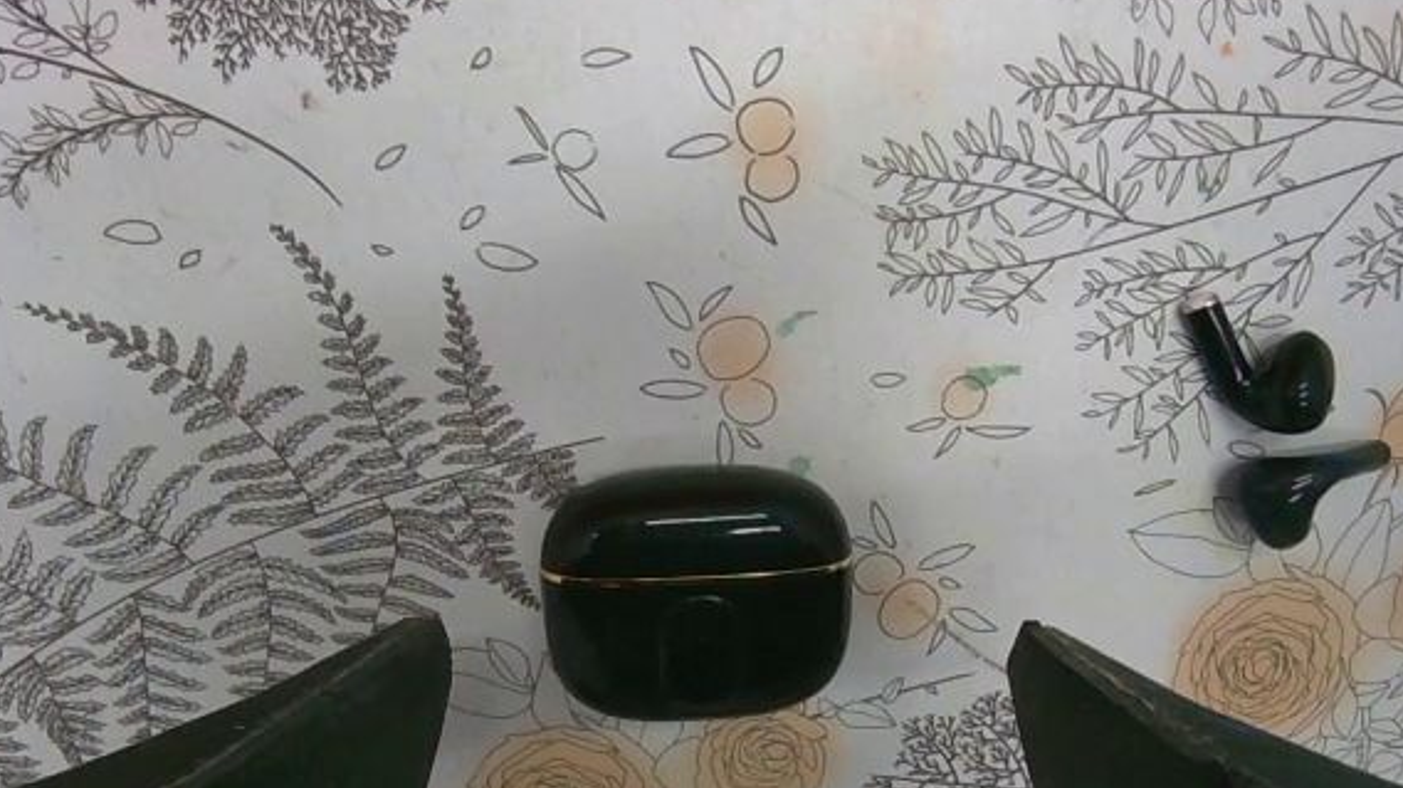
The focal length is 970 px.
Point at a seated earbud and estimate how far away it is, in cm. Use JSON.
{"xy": [1283, 396], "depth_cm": 17.0}
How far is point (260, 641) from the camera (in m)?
0.179
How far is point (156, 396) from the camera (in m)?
0.164
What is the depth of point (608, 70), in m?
0.154
